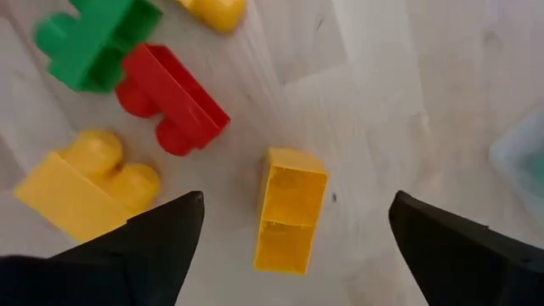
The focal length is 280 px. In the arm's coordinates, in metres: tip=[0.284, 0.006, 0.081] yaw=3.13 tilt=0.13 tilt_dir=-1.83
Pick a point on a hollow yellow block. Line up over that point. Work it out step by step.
Hollow yellow block: at (289, 209)
Where the gripper would land: (289, 167)
Error right in the picture ≈ 0.000 m
Error up in the picture ≈ -0.025 m
Picture right, in the arm's axes = (cos(yaw), sin(yaw)) = (cos(3.13), sin(3.13)) = (-1.000, 0.012)
Picture up, in the arm's axes = (-sin(yaw), cos(yaw)) = (-0.012, -1.000)
Move = error right × picture right + error up × picture up = 0.000 × (-1.000, 0.012) + (-0.025) × (-0.012, -1.000) = (0.000, 0.025) m
Goal = tip + move = (0.284, 0.006) + (0.000, 0.025) = (0.284, 0.031) m
Distance to move = √(0.000² + 0.025²) = 0.025 m
Lined up already (within 0.02 m)? 0.025 ≥ 0.02, so no
